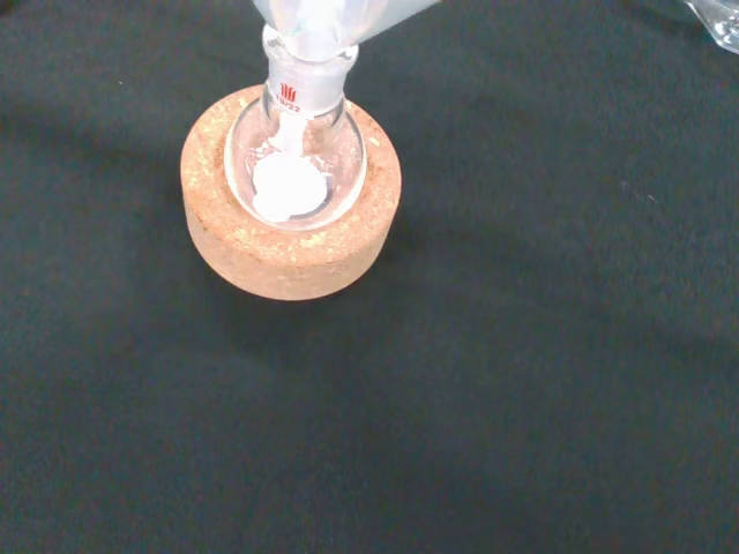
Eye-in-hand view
the spot at (514, 356) depth estimate: 0.27 meters.
the flask camera range: 0.23 meters.
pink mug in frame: No.
the spot at (303, 279) depth from viewpoint: 0.25 meters.
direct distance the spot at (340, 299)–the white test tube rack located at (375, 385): Not in frame.
